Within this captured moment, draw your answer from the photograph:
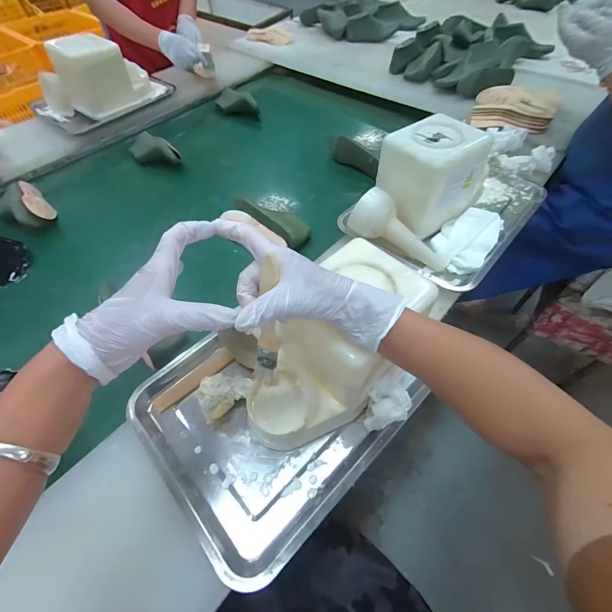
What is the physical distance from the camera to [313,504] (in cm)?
35.6

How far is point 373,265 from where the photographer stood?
0.37 metres

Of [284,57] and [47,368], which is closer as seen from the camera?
[47,368]

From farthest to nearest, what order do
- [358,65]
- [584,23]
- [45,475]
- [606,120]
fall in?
1. [358,65]
2. [606,120]
3. [584,23]
4. [45,475]

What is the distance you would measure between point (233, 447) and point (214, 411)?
2.07 inches

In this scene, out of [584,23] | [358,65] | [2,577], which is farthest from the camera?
[358,65]

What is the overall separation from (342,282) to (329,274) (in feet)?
0.05

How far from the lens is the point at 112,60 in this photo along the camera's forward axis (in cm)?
87.8

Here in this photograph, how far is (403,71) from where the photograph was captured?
1008mm

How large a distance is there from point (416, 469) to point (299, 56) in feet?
5.18

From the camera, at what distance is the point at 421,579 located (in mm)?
861

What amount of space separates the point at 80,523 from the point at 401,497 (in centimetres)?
93.9

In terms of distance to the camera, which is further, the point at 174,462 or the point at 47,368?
the point at 174,462

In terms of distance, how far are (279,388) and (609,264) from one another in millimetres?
875

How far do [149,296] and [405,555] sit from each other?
1.08 meters

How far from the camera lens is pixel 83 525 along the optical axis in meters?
0.35

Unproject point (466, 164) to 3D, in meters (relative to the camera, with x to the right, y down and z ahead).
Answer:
(0.274, -0.241, 0.530)

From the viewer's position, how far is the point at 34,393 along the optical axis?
0.645ft

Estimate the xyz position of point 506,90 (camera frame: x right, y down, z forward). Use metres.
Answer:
(0.568, -0.612, 0.881)

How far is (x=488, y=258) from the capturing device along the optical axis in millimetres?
555

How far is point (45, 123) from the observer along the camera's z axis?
2.910 ft

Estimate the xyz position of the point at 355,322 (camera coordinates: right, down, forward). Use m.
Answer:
(0.045, 0.015, 0.281)

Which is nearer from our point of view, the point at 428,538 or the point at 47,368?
the point at 47,368
